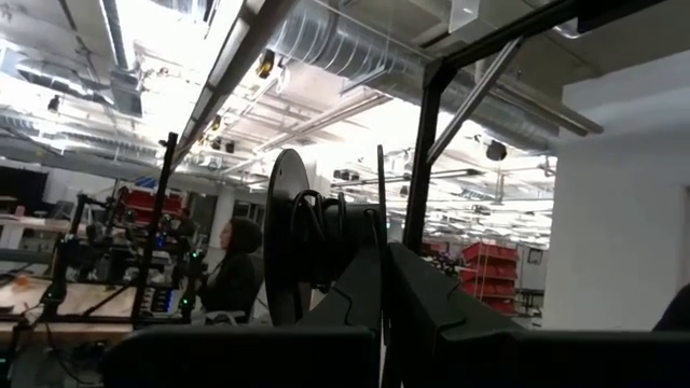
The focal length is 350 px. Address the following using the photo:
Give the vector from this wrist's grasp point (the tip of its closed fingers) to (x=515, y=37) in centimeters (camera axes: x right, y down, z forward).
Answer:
(29.2, -30.5, 51.1)

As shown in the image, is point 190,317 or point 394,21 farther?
point 394,21

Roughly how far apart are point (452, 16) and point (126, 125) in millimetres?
5060

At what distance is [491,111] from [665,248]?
182.9cm

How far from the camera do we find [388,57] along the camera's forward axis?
8.980 feet

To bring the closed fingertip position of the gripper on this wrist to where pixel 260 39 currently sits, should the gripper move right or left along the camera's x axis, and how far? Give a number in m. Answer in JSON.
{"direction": "left", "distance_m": 0.478}

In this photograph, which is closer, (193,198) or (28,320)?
(28,320)

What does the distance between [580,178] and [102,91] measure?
18.207 feet

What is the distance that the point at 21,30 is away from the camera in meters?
3.577

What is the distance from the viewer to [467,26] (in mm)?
1919

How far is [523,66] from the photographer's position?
335.1 cm

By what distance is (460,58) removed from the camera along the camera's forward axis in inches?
28.96

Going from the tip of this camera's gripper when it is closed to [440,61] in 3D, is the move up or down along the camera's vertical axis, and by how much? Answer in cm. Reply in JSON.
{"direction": "up", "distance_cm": 32.0}

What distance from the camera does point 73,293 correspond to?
6.604ft

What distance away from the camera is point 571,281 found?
3312 millimetres

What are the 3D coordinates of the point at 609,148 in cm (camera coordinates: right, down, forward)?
(245.5, -45.6, 323.3)

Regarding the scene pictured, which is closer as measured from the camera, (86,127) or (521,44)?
(521,44)

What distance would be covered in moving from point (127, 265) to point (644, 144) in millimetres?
4482

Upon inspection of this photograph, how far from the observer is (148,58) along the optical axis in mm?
3723

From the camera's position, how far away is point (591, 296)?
3164 millimetres

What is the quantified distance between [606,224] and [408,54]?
2.374 metres

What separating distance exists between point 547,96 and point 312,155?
348.1cm

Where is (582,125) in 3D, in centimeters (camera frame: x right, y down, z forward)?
(225.1, -68.2, 330.8)

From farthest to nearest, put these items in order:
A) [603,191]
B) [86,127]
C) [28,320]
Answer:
1. [86,127]
2. [603,191]
3. [28,320]

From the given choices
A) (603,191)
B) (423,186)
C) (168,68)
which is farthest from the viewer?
(168,68)

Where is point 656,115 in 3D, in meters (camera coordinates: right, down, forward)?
(2.662, -0.699, 2.979)

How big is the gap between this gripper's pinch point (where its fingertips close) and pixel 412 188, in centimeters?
69.4
